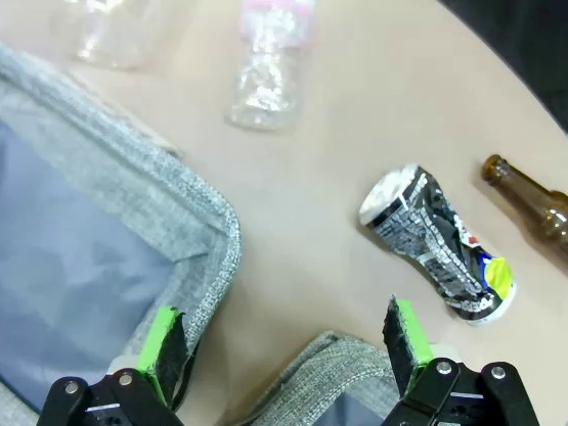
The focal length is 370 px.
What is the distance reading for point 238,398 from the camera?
0.245 meters

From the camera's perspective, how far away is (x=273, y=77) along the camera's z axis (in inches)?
11.03

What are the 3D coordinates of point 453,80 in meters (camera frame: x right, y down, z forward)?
(0.160, -0.126, 0.312)

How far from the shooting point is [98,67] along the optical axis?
0.258 metres

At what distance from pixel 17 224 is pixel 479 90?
16.48 inches

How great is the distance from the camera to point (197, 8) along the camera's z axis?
278 millimetres

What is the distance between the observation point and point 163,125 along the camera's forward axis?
0.858ft

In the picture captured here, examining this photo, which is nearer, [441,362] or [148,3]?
[441,362]

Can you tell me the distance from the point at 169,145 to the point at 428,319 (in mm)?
242

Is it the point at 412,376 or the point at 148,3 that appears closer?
the point at 412,376

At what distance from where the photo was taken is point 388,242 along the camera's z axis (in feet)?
0.848

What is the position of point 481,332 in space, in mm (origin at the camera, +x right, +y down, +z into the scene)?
(175, 104, 286)

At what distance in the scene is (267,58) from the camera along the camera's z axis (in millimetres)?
281

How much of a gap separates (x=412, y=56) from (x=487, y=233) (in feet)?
0.566

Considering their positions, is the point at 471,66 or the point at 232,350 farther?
the point at 471,66

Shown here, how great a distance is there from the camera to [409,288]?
278 millimetres

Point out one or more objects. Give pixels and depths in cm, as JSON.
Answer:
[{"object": "crushed black drink can", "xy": [441, 250], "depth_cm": 23.7}, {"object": "beige table", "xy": [334, 129], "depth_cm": 28.3}]
